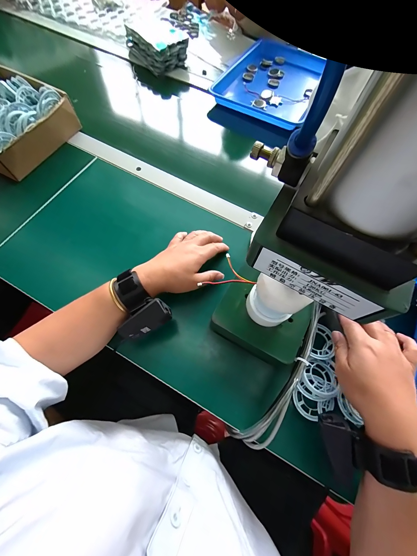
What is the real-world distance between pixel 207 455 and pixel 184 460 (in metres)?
0.04

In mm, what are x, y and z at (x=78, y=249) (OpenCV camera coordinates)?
(-306, -68, 548)

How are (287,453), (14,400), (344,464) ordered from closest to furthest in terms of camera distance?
(14,400) < (344,464) < (287,453)

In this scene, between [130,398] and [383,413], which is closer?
[383,413]

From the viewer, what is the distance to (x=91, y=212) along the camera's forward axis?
1.774 ft

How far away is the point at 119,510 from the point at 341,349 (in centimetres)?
28.3

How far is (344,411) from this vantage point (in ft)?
1.04

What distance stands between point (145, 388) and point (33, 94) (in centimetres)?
66.3

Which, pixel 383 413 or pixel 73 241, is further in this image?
pixel 73 241

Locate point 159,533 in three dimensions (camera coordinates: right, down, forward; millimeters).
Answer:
(-42, 216, 196)

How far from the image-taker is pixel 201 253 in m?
0.35

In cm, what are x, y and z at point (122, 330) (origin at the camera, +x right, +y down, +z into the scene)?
(-11.4, 6.9, 30.9)

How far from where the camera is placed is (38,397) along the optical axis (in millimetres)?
246

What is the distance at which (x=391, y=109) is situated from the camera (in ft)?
0.27

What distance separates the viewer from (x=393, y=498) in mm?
227

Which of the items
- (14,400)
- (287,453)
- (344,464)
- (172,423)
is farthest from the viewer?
(172,423)

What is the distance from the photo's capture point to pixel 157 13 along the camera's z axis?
0.81m

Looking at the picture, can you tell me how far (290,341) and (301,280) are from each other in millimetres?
194

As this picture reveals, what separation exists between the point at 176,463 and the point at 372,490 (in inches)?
8.53

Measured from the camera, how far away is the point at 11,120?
453mm

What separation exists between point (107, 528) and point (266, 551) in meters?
0.23

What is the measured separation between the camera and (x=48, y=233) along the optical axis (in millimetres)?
478

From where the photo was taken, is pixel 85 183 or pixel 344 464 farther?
pixel 85 183
